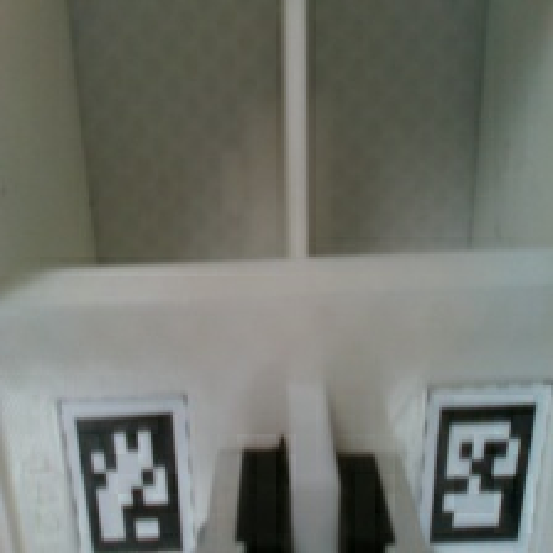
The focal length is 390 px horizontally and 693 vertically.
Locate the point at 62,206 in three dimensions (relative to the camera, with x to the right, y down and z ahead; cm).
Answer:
(-5.3, -0.9, 9.5)

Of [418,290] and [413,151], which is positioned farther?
[413,151]

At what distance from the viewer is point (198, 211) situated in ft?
0.412

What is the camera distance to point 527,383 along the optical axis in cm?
8.0

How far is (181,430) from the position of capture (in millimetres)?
72

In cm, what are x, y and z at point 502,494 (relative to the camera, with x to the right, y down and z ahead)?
(4.8, 2.7, 8.5)

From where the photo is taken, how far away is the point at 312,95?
11.9cm

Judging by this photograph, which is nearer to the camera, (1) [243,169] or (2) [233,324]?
(2) [233,324]

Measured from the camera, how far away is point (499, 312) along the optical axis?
7.4 centimetres

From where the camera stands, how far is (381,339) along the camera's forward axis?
0.227 ft

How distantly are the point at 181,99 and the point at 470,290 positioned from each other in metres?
0.087

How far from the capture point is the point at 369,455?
0.073m

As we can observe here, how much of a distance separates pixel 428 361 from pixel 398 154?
0.207 feet

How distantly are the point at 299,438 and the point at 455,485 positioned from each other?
0.040 m

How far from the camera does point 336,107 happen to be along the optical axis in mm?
120

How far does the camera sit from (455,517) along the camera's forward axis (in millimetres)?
86

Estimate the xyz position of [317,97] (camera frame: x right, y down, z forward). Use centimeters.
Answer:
(1.1, -3.0, 12.0)

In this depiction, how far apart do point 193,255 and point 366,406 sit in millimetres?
74

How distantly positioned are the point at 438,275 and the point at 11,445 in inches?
3.14

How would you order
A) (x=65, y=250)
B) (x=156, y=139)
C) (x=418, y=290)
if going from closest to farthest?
(x=418, y=290)
(x=65, y=250)
(x=156, y=139)

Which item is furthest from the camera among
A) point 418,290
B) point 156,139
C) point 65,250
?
point 156,139

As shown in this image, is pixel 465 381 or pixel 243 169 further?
pixel 243 169

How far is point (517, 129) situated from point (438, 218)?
0.028 m
